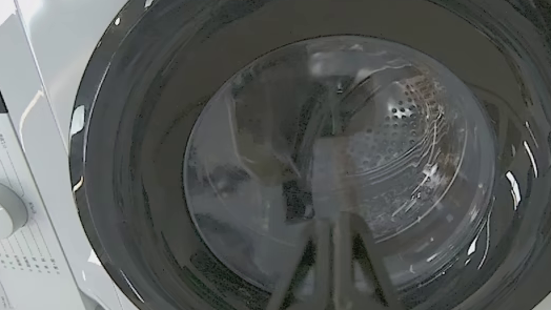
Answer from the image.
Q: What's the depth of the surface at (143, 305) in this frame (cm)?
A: 55.9 centimetres
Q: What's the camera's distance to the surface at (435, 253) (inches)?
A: 22.6 inches
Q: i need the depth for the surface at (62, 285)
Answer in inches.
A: 23.5 inches
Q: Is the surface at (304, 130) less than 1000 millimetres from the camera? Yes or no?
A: Yes
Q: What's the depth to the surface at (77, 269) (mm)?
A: 582 millimetres
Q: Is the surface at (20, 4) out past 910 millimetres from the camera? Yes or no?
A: No
